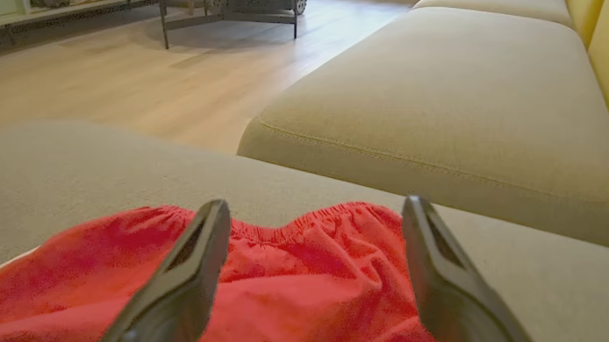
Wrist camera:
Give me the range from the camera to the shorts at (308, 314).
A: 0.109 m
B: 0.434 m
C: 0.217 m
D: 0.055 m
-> C
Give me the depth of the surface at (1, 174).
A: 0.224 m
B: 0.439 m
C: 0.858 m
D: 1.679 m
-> B
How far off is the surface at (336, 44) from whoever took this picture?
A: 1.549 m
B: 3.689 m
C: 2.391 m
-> C
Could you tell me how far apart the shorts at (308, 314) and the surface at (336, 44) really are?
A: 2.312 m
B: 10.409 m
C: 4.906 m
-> A
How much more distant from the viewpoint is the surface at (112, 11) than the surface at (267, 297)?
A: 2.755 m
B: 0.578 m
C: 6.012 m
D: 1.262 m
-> A
